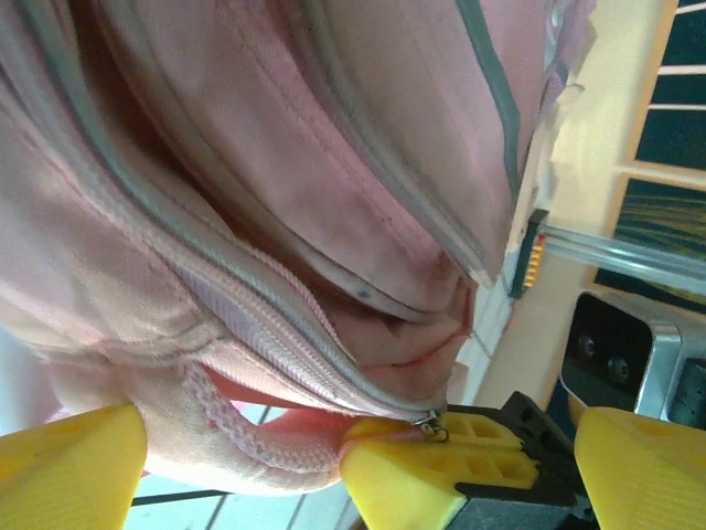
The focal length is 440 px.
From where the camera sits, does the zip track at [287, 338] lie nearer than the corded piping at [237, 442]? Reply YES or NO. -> YES
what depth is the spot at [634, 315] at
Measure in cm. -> 14.7 cm
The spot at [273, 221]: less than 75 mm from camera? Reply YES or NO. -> NO
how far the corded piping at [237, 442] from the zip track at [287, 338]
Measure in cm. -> 4.0 cm
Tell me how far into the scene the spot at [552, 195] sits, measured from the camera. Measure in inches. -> 29.7 in
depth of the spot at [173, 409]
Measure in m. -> 0.100 m
